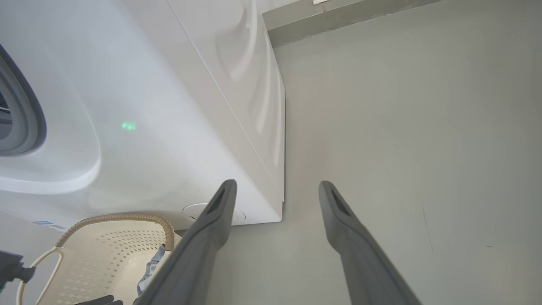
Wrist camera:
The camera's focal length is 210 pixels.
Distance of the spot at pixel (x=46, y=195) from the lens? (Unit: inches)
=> 12.5 in.
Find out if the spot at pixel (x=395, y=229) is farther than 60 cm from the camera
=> No.
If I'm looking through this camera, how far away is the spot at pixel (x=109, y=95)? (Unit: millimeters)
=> 163 mm.
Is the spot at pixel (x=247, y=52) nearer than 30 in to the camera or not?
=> Yes.
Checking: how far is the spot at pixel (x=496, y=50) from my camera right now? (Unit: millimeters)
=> 453 mm.
